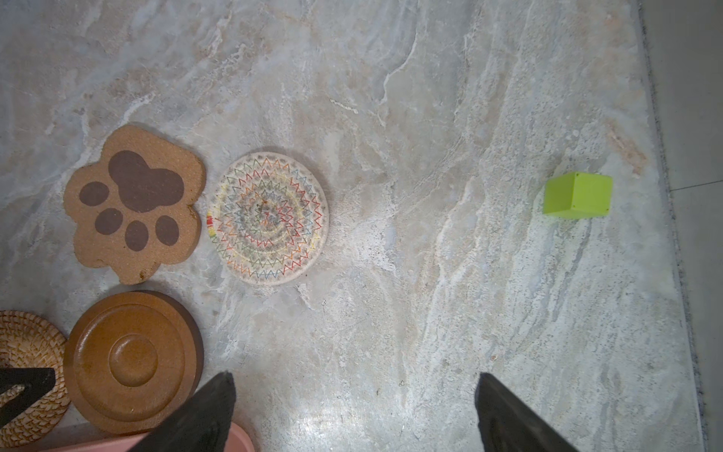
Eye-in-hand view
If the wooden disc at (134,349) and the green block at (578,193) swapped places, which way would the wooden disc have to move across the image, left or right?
Right
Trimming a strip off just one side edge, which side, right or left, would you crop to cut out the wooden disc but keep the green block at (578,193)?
Left
